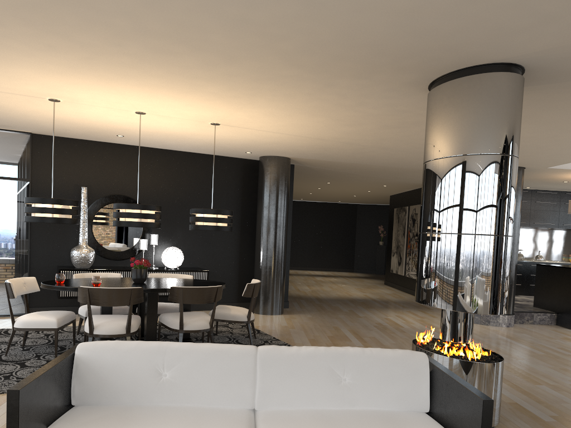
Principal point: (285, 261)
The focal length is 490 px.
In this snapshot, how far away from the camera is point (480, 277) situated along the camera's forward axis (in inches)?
144

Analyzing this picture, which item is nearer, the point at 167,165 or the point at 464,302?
the point at 464,302

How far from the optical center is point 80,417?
2.36 m

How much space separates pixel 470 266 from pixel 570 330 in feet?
19.5

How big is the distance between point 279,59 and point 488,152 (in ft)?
5.58

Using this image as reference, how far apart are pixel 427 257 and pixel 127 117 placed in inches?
159

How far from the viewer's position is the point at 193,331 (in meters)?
5.41

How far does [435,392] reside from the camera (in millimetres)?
2660

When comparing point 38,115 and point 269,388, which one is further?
point 38,115

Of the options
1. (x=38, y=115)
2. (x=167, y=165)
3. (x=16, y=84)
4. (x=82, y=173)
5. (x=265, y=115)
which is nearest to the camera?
(x=16, y=84)

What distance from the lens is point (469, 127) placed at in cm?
368

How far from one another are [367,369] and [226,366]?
0.76m

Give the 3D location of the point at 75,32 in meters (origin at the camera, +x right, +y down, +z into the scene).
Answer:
(-1.44, -1.57, 3.38)

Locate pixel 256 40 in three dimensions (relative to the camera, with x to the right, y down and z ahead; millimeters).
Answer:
(-197, -1512, 3379)

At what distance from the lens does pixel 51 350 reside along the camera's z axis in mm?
5445

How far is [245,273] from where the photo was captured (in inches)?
354

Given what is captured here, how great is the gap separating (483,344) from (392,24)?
2386 millimetres

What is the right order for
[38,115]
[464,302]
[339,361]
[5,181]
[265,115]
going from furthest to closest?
1. [5,181]
2. [38,115]
3. [265,115]
4. [464,302]
5. [339,361]

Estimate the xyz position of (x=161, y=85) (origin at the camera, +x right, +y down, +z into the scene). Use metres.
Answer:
(-1.15, -1.62, 4.55)

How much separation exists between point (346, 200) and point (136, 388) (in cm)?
1617

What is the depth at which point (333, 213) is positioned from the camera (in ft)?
63.8

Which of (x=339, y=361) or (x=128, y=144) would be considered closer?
(x=339, y=361)

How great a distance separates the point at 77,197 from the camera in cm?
764
